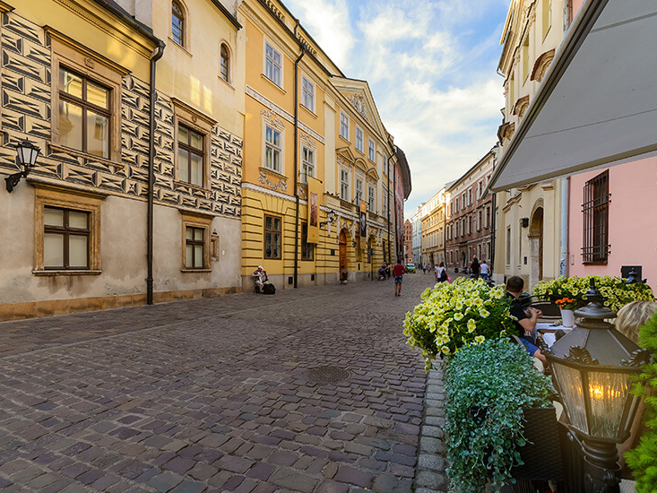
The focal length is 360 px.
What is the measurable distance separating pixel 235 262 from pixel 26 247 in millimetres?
7705

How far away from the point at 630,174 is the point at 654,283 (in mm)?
1901

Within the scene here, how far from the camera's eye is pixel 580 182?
909cm

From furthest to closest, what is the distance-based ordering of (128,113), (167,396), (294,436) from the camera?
(128,113) → (167,396) → (294,436)

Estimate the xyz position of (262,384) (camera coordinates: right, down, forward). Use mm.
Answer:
(-813, 1679, 4400)

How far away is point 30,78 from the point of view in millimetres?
8429

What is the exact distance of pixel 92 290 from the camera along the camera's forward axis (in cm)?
969

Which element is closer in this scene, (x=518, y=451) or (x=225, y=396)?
(x=518, y=451)

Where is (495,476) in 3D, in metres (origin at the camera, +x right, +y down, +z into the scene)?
(0.81, 1.12, 1.78)

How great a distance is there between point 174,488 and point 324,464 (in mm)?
1049

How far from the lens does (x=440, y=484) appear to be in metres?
2.45

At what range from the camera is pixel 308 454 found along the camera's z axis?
2.84 metres

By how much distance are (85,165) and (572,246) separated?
1316 cm

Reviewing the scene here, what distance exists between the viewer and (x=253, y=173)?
16.5 meters

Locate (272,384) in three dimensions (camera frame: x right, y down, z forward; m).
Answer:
(-0.69, 1.68, 4.41)

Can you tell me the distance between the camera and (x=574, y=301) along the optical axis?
4.37 m

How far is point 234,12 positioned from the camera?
15391mm

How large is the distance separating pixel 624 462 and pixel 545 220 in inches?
471

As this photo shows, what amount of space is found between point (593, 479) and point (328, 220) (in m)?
21.0

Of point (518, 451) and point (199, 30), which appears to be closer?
point (518, 451)

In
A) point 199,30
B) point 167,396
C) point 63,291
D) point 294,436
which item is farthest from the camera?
point 199,30

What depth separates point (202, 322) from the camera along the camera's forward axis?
27.8ft

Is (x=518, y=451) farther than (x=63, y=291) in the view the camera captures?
No
